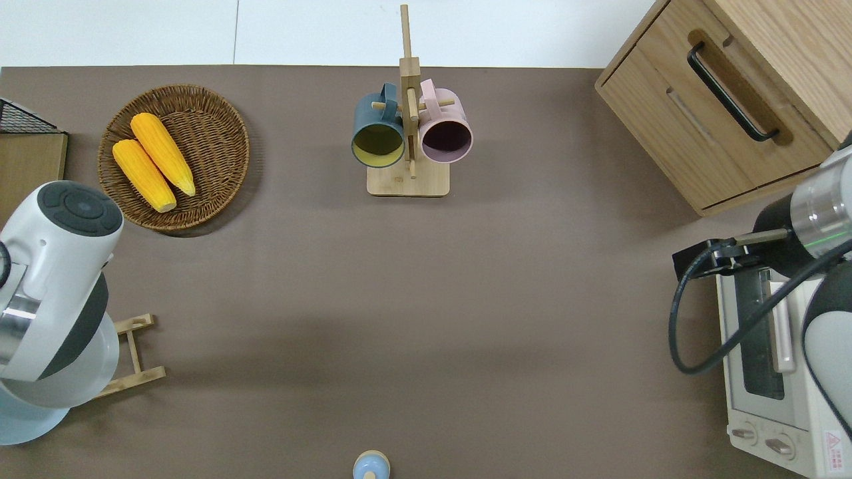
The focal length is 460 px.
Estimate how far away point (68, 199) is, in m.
0.42
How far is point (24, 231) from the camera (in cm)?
41.3
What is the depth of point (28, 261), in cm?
41.9
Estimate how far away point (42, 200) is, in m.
0.41
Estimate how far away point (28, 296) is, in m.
0.39
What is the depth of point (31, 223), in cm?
40.7
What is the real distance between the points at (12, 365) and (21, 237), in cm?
11.3
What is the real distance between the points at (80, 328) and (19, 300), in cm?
5.0
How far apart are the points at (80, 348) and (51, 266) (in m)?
0.08
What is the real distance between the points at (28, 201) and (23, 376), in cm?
15.4
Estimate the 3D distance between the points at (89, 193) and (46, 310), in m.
0.12
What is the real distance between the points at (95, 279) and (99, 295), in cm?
1.5
